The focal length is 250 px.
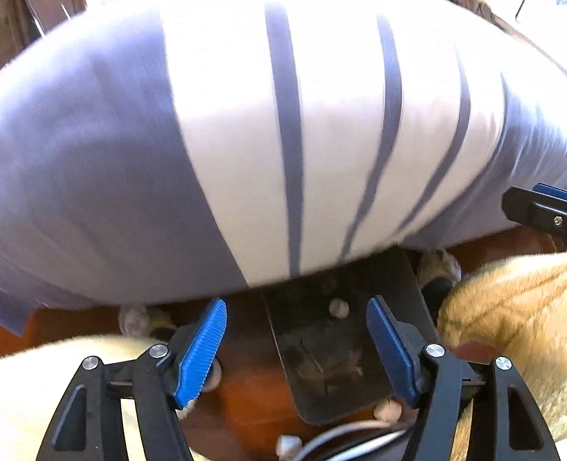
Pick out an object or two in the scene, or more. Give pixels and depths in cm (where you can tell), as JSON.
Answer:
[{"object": "cream fleece blanket", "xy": [524, 341]}, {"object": "white cable", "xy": [339, 434]}, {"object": "dark trash bin", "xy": [403, 288], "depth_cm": 29.2}, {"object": "small white roll", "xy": [339, 308]}]

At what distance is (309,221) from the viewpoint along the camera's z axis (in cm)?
17.1

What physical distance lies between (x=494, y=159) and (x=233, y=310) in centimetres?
47.3

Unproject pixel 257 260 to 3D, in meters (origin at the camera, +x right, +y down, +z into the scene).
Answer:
(-0.021, 0.024, 0.203)

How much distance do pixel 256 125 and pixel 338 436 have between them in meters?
0.447

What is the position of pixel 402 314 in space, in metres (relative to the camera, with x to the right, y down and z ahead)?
(0.146, 0.104, 0.277)

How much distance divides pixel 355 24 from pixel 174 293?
25.8 cm

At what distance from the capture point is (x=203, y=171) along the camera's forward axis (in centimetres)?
11.4

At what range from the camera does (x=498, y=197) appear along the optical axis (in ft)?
0.606

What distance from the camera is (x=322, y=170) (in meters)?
0.131

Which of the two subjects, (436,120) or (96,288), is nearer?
(436,120)

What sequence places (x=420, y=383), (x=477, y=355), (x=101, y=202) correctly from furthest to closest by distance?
(x=477, y=355)
(x=101, y=202)
(x=420, y=383)

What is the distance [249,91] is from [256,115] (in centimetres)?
1.1

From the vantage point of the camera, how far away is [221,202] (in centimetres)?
13.3

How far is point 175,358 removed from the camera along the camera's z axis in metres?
0.073

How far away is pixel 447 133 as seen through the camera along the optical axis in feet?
0.392

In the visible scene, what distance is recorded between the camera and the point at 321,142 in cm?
11.6

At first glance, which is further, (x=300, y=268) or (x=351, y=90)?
(x=300, y=268)
